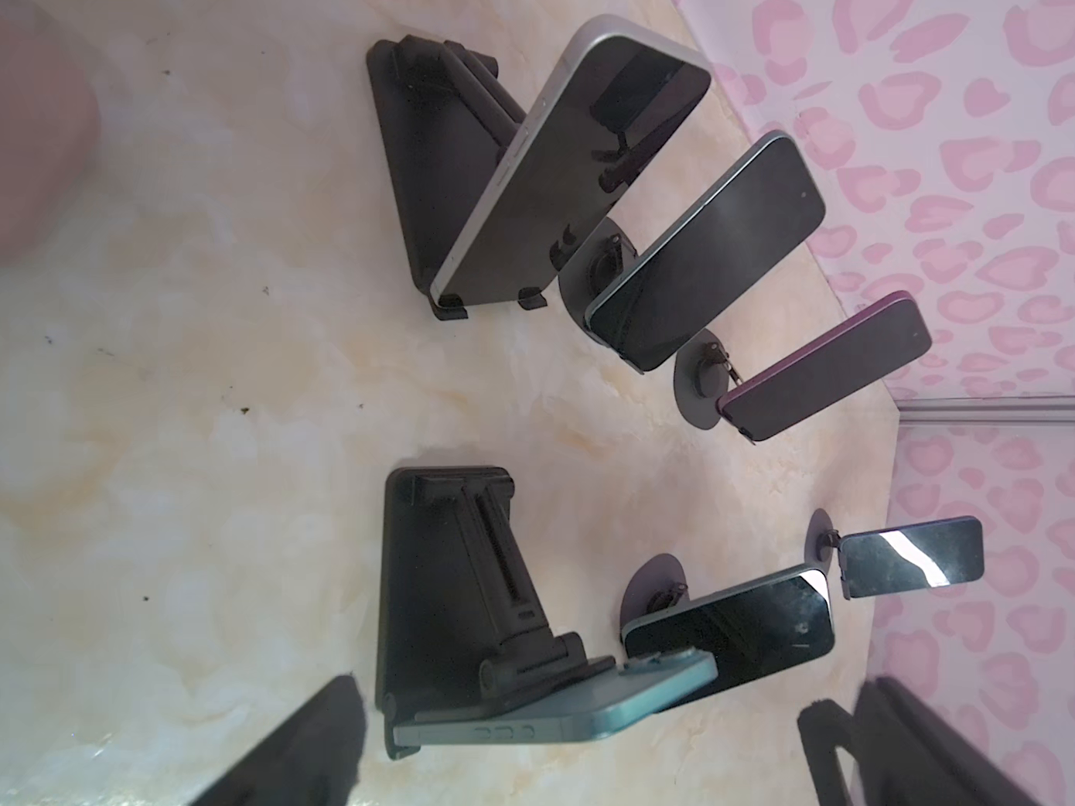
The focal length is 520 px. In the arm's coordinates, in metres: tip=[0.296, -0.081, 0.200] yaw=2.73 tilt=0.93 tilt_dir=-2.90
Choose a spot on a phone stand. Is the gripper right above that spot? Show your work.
Phone stand: pixel (486, 678)
Going straight down, the gripper lands at: (277, 550)
Offset right in the image ≈ 0.055 m
Offset up in the image ≈ -0.046 m
Image right, in the arm's axes = (cos(yaw), sin(yaw)) = (cos(2.73), sin(2.73)) = (-0.916, 0.400)
Image up, in the arm's axes = (-sin(yaw), cos(yaw)) = (-0.400, -0.916)
Move = offset right · image right + offset up · image up = 0.055 · (-0.916, 0.400) + (-0.046) · (-0.400, -0.916) = (-0.032, 0.064) m
Goal = tip + move = (0.296, -0.081) + (-0.032, 0.064) = (0.264, -0.017) m
Length of the move = √((-0.032)² + 0.064²) = 0.072 m
Lined up (within 0.02 m)? 0.072 ≥ 0.02, so no
